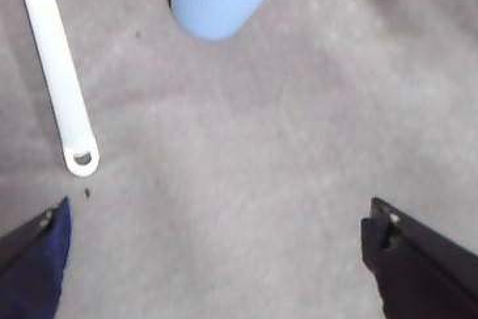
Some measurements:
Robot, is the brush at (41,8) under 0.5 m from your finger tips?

yes

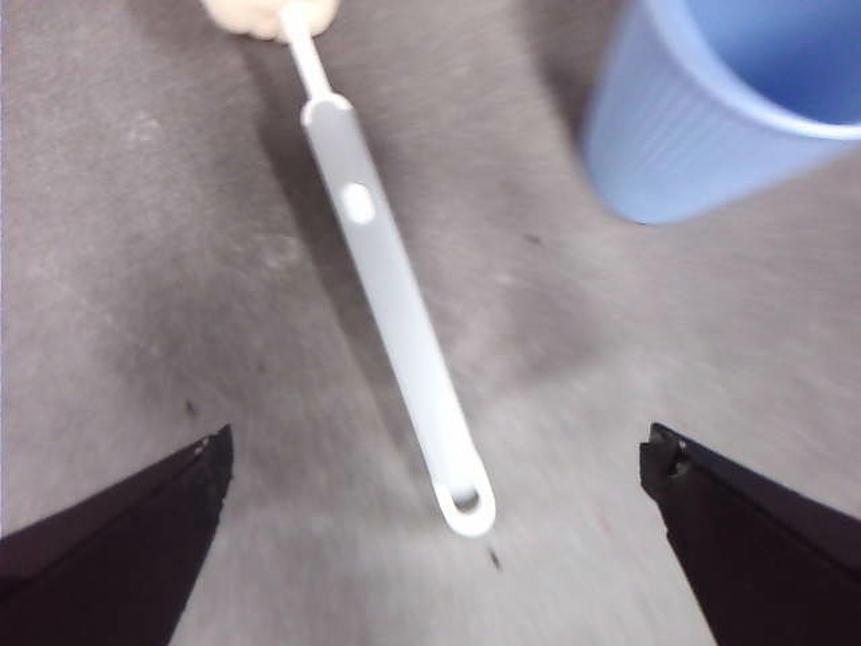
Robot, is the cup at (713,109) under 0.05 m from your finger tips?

no

